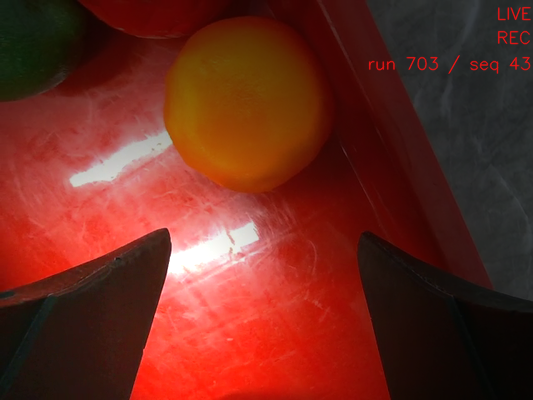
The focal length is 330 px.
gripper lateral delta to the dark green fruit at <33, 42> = 4 in to the left
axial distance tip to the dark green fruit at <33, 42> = 2 in
